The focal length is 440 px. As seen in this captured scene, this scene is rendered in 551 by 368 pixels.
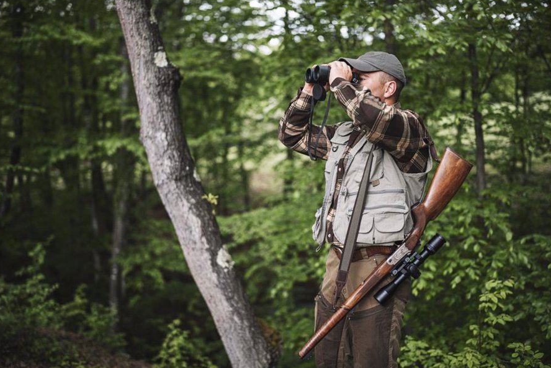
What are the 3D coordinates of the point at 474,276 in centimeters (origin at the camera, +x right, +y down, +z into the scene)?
(187, 87, 414)

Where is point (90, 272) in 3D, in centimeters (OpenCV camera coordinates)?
(-464, 223, 1120)

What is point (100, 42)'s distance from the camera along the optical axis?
6.92 meters

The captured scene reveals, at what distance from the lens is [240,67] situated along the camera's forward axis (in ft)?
34.4

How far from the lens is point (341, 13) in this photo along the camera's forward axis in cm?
407

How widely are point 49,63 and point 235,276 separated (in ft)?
26.3

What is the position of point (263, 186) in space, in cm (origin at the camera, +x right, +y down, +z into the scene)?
(-59, 12, 2179)

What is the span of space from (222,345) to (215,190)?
4.15 meters

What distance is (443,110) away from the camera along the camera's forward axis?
4539 mm

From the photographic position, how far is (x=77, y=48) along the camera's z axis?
1045 centimetres

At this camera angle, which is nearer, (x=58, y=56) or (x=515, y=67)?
(x=515, y=67)

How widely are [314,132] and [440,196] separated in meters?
0.91

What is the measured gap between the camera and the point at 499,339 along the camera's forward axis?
423 cm

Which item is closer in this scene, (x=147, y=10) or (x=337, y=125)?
(x=337, y=125)

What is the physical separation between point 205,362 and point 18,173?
485 centimetres

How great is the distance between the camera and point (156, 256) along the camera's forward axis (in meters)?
9.83

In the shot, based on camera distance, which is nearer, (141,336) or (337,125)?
(337,125)

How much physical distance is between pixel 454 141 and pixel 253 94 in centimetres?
383

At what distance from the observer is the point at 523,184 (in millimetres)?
5859

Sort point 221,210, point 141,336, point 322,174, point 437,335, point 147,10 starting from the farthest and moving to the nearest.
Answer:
point 221,210 → point 141,336 → point 322,174 → point 437,335 → point 147,10

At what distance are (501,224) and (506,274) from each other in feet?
1.84

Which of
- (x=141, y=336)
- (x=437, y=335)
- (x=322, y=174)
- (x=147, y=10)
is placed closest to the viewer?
(x=147, y=10)

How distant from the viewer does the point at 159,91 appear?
3.74 m
